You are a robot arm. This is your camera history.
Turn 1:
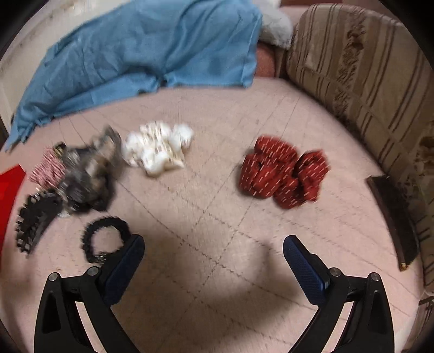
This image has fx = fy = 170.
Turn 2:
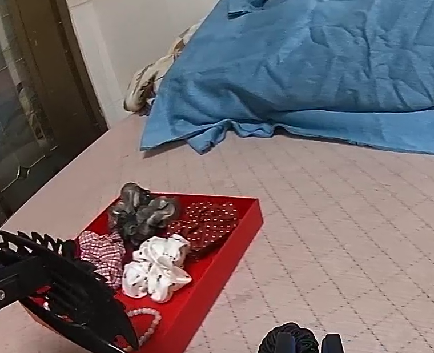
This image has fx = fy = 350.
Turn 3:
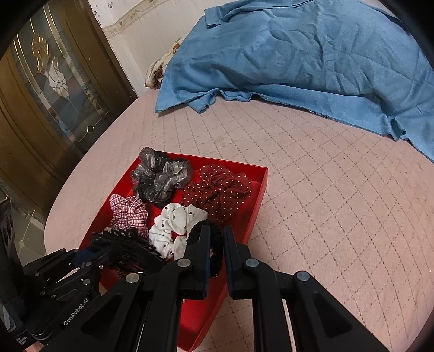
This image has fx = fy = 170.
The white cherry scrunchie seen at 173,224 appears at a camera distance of 0.191 meters.
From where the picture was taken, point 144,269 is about 0.153 meters away.
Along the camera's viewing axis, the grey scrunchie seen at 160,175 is 0.219 meters out.
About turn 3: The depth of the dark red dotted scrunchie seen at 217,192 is 0.208 meters.
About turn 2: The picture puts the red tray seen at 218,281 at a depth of 0.343 meters.
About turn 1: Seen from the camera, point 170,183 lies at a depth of 0.179 meters.
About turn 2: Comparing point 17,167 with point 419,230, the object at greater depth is point 17,167.
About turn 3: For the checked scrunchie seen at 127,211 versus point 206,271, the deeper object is the checked scrunchie seen at 127,211.
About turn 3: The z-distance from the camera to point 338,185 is 0.197 meters.
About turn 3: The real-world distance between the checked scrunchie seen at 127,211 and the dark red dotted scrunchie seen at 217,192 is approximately 0.131 meters.
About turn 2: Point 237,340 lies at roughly 0.285 meters from the camera.
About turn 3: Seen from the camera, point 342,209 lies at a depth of 0.177 meters.
